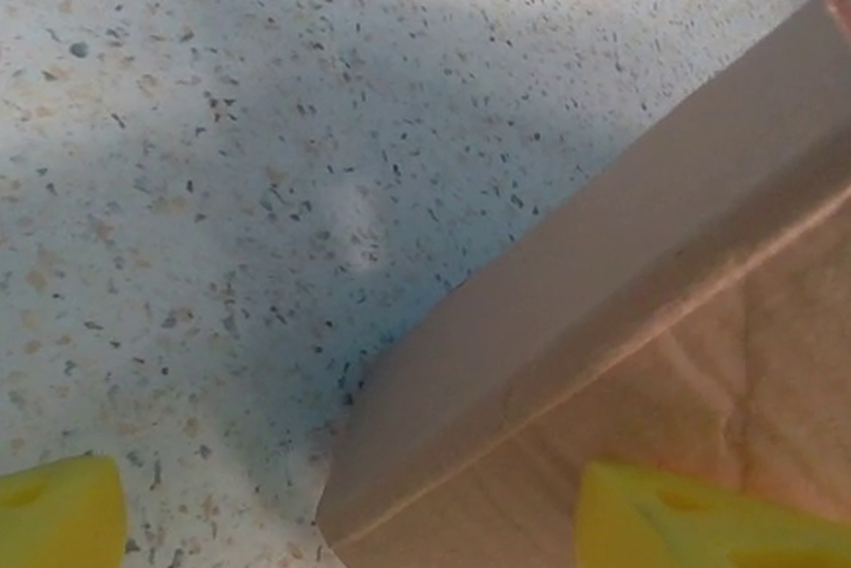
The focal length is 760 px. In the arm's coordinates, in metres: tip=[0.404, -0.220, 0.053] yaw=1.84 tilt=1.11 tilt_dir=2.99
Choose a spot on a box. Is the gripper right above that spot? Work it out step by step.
Box: at (736, 316)
Where the gripper would land: (187, 524)
Offset right in the image ≈ 0.017 m
Offset up in the image ≈ 0.015 m
Image right, in the arm's axes = (cos(yaw), sin(yaw)) = (cos(1.84), sin(1.84)) = (-0.266, 0.964)
Image up, in the arm's axes = (-sin(yaw), cos(yaw)) = (-0.964, -0.266)
Move = offset right × image right + offset up × image up = 0.017 × (-0.266, 0.964) + 0.015 × (-0.964, -0.266) = (-0.019, 0.012) m
New position = tip + move = (0.404, -0.220) + (-0.019, 0.012) = (0.385, -0.208) m
Distance to move = √((-0.019)² + 0.012²) = 0.022 m
Lined up (within 0.02 m)? 0.022 ≥ 0.02, so no
